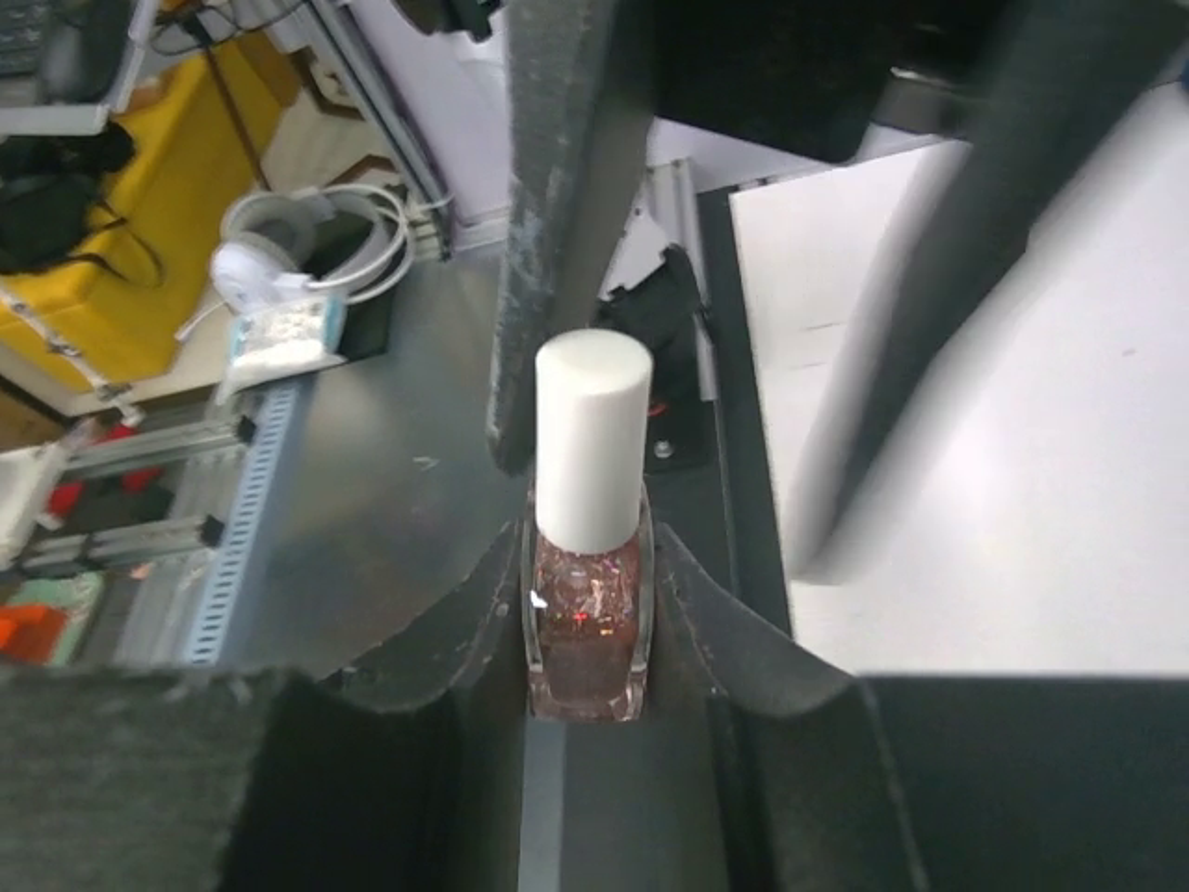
**Question:** how long the white cap in real life
**Answer:** approximately 1.3 inches

**Question:** How wide is the white cap, so I know how far to open the claw?
**Answer:** approximately 0.6 inches

**Question:** Can you tell me whether the white headset or the white cap is closer to the camera?
**Answer:** the white cap

**Question:** Depth of the small bottle from the viewer?
**Answer:** approximately 4.1 inches

